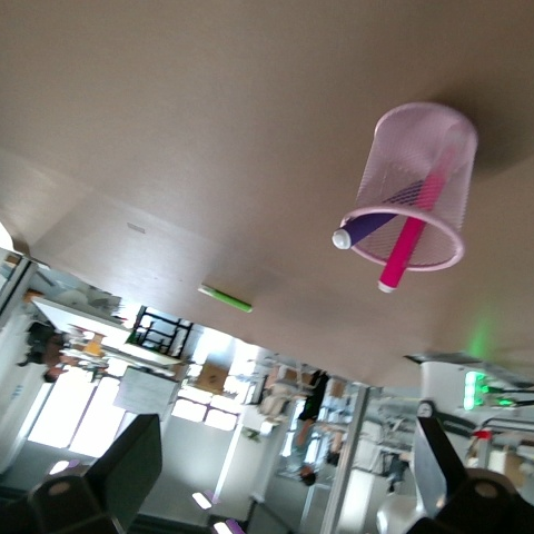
### Find the offset of the holder seen at <416, 155> from the fingertip point, expressed in the gripper frame. No need to be exact.
80 mm to the right, 123 mm up, 153 mm forward.

